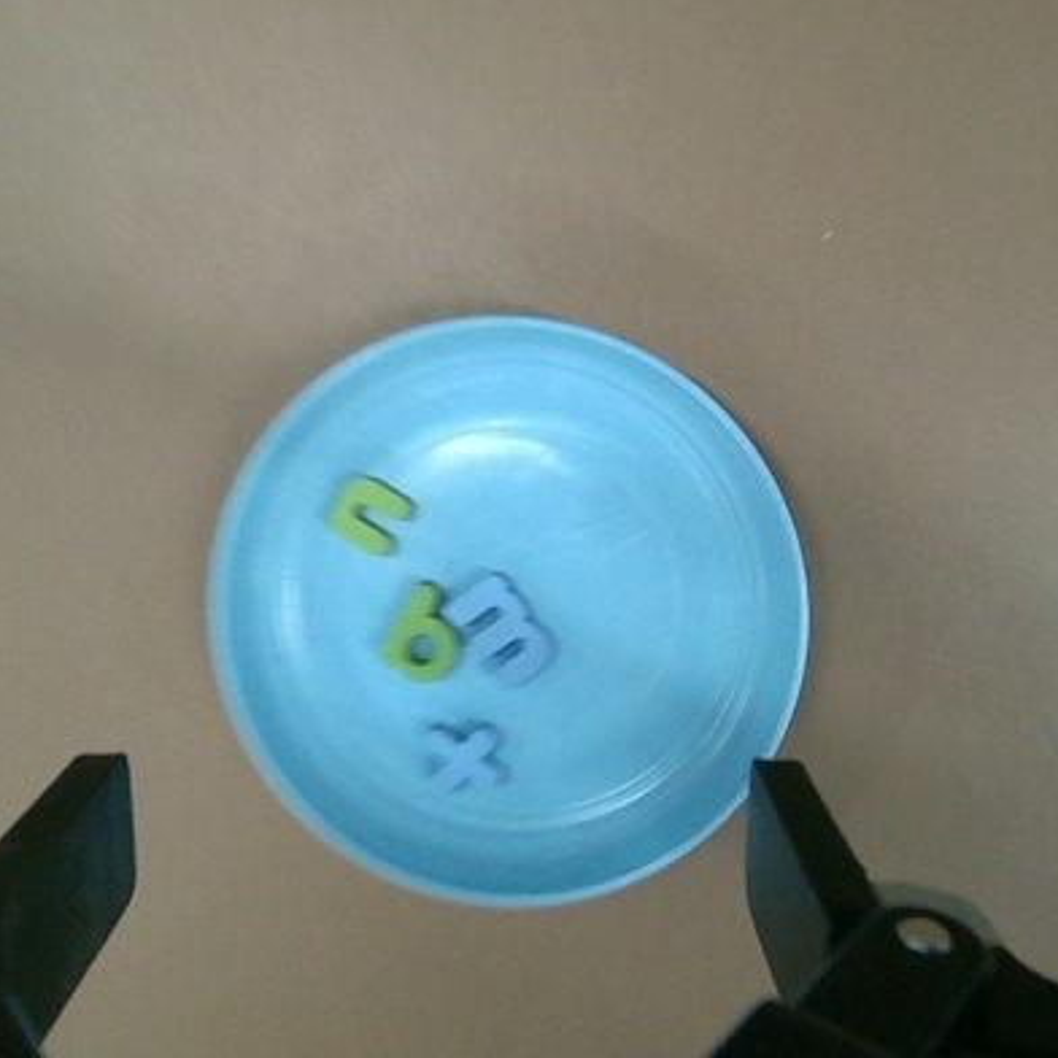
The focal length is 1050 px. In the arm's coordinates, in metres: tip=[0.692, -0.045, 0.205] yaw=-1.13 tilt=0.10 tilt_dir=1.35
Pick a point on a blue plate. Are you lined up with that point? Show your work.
Blue plate: pixel (511, 592)
Going straight down, the gripper lands at: (522, 581)
Offset right in the picture ≈ -0.004 m
Offset up in the picture ≈ -0.003 m
Picture right, in the arm's axes = (cos(yaw), sin(yaw)) = (cos(-1.13), sin(-1.13)) = (0.427, -0.904)
Picture up, in the arm's axes = (-sin(yaw), cos(yaw)) = (0.904, 0.427)
Move = offset right × picture right + offset up × picture up = -0.004 × (0.427, -0.904) + (-0.003) × (0.904, 0.427) = (-0.004, 0.002) m
Target = tip + move = (0.692, -0.045) + (-0.004, 0.002) = (0.688, -0.043) m
Distance to move = √((-0.004)² + 0.002²) = 0.004 m
Lined up (within 0.02 m)? 0.004 < 0.02, so yes
